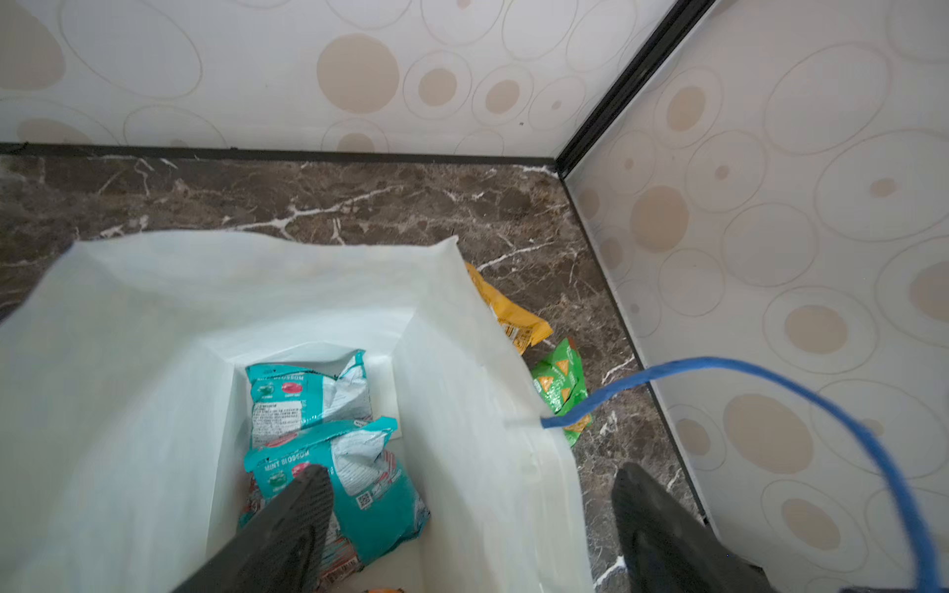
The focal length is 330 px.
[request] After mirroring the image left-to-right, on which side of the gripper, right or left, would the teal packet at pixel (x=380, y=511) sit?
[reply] right
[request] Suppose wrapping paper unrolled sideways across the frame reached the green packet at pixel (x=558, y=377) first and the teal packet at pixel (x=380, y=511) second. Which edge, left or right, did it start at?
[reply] right
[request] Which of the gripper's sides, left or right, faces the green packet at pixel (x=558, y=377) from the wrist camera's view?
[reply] right
